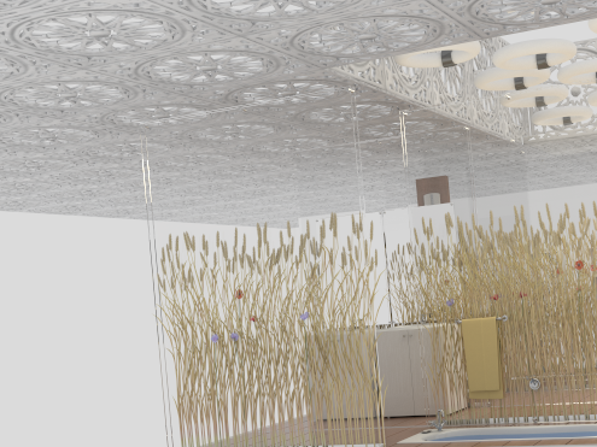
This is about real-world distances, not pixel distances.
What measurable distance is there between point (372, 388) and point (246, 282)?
1.26 m

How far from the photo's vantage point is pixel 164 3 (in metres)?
5.99

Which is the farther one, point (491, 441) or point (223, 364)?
point (223, 364)

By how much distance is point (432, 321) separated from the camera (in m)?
8.66

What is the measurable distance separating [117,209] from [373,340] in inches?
371

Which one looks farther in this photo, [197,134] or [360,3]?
[197,134]

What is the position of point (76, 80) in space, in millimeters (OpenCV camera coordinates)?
(-1548, -996, 7669)

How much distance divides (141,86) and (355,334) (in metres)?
2.41

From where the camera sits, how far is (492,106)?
8501 millimetres

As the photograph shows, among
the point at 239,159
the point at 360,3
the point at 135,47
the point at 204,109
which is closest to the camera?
the point at 360,3

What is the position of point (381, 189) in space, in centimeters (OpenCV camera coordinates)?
(80, -32, 1025)

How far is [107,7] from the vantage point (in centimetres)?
601

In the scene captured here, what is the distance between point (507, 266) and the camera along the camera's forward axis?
27.6 ft

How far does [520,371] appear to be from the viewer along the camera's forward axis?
8.32 metres

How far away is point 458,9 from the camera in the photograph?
6.58m

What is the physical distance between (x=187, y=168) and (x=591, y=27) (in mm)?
3271

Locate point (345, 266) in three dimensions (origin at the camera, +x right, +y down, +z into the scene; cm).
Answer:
(34, 31, 766)

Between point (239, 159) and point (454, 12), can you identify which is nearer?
point (454, 12)

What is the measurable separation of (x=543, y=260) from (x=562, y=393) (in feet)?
3.43

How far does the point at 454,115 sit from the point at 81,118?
3082 mm

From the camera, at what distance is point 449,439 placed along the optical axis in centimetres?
810

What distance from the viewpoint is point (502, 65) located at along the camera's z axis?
9.31m

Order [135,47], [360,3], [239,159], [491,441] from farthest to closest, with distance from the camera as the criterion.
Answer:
[239,159] → [491,441] → [135,47] → [360,3]
